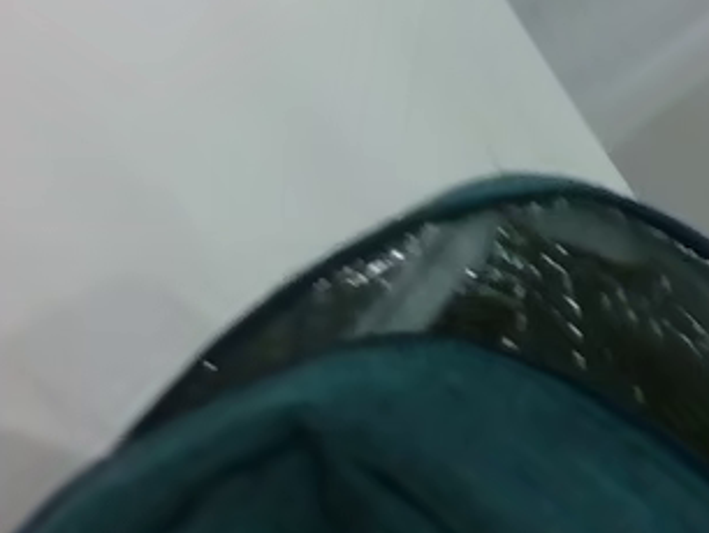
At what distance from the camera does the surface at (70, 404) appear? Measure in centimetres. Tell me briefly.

Looking through the camera, the surface at (70, 404) is about 39.4 cm away.

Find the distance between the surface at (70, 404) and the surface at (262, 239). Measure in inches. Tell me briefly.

Between the surface at (70, 404) and the surface at (262, 239), the distance is 5.2 in.

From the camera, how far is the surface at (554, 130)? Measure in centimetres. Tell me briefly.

Relative to the camera, the surface at (554, 130) sits at a depth of 80.1 cm.

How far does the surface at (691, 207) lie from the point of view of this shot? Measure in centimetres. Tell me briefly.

The estimated depth of the surface at (691, 207) from the camera is 149.8 cm.

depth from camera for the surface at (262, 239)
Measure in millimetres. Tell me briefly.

The camera sees the surface at (262, 239) at a depth of 509 mm.

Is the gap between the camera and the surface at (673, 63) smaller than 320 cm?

Yes.

